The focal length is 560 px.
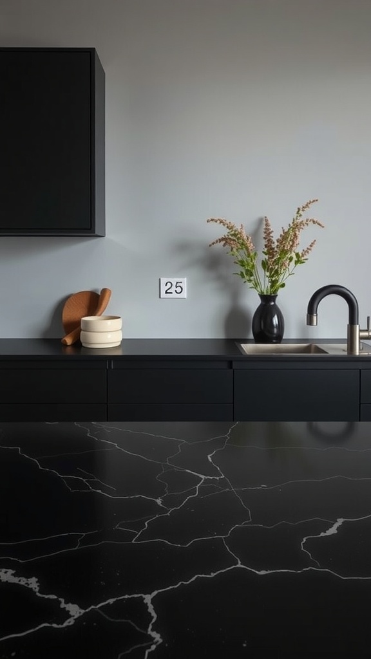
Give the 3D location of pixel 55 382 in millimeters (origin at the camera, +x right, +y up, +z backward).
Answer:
(-545, -223, -2330)

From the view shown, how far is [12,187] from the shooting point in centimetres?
249

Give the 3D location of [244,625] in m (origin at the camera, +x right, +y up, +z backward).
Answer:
(0.06, -0.30, -0.55)

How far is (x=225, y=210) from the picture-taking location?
2846 millimetres

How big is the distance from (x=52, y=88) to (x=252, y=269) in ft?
4.02

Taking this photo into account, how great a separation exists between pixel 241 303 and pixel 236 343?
0.81 ft

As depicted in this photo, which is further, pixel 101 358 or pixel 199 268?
pixel 199 268

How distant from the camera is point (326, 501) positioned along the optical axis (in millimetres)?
836

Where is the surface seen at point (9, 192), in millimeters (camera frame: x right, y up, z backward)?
(-791, 615, -2492)

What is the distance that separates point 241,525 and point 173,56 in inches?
103

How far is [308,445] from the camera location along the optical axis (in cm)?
110

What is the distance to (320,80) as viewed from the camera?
2797 millimetres

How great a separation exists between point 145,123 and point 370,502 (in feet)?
7.96

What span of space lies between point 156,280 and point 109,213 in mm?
415

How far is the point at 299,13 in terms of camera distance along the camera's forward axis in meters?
2.77

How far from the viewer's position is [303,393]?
2.32 metres

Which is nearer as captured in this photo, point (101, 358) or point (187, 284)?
point (101, 358)

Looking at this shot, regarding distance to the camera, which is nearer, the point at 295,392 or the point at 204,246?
the point at 295,392

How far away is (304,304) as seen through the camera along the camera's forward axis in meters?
2.88

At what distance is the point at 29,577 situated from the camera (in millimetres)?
638

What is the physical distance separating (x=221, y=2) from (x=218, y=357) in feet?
5.92
